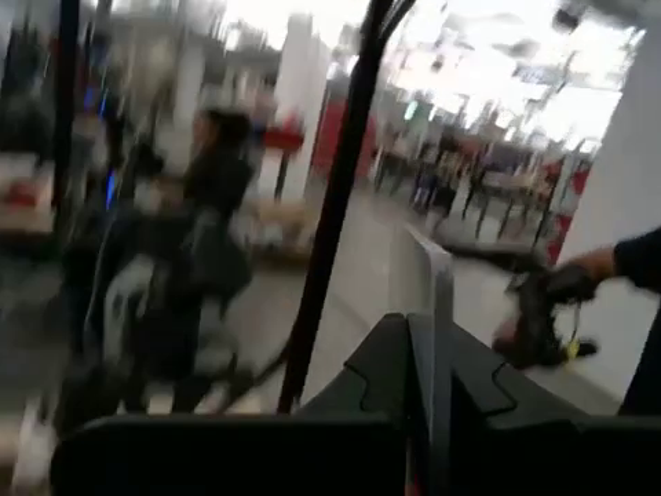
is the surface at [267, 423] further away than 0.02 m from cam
yes

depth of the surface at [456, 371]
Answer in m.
0.070 m

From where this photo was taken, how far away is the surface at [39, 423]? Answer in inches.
33.5 in

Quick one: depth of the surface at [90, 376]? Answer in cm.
44.4 cm

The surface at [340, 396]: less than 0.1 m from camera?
yes

